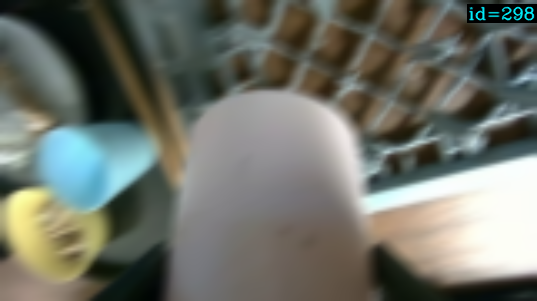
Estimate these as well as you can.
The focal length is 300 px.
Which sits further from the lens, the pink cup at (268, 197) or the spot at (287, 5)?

the spot at (287, 5)

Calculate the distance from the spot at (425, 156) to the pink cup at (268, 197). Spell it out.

two hundred twenty-seven millimetres

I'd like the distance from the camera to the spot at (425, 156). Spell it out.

two hundred fifty-five millimetres

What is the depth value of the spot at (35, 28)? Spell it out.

three hundred fifteen millimetres

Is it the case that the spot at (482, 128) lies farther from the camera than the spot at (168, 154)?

no

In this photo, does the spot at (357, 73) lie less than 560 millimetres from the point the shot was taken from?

yes

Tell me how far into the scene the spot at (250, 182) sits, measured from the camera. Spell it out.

seventy-four millimetres

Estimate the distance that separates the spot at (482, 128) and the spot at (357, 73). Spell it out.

one hundred ten millimetres

